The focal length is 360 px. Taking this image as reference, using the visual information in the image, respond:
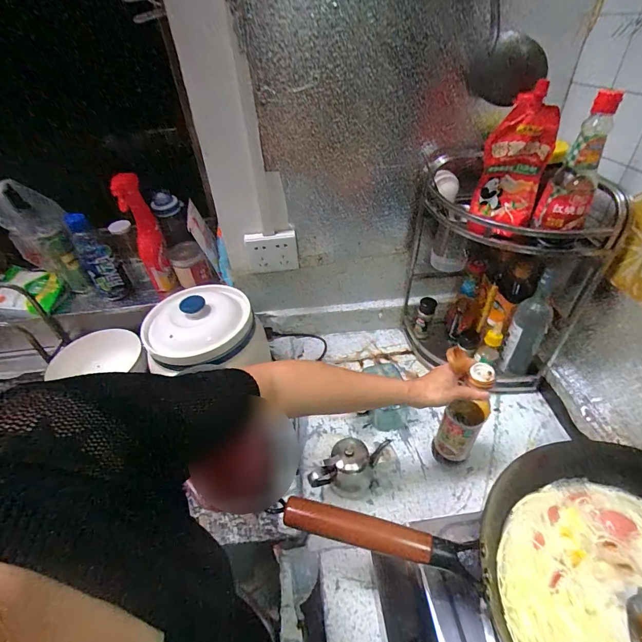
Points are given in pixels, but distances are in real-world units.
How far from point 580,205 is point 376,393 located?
409mm

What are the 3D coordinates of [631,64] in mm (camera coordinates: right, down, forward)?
(448, -369, 522)

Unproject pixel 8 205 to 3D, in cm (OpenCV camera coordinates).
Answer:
(-64.9, -24.0, 75.4)

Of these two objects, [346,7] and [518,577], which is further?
[346,7]

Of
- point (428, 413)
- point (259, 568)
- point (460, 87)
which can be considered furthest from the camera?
point (259, 568)

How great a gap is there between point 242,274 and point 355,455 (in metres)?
0.454

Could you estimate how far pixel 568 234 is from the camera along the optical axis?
0.557 metres

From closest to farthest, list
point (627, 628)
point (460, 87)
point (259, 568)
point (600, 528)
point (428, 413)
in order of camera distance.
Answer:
point (627, 628) < point (600, 528) < point (460, 87) < point (428, 413) < point (259, 568)

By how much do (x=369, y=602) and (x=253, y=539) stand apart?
0.200 metres

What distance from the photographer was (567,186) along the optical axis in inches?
21.11

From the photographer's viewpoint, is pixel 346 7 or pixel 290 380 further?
pixel 346 7

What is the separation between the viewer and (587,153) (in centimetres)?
50.5

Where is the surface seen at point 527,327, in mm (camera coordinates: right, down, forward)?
(410, 14, 720)

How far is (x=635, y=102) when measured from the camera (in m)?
0.515

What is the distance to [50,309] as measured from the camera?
0.850m

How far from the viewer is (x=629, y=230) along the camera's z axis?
55.1 centimetres

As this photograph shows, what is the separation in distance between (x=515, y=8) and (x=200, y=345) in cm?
74.7

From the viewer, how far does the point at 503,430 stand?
29.04 inches

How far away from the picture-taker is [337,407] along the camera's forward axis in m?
0.468

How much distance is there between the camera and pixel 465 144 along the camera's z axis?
0.680 meters

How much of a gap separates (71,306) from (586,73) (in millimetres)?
1136

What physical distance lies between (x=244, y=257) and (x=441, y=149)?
17.48 inches

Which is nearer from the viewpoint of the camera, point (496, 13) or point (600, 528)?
point (600, 528)
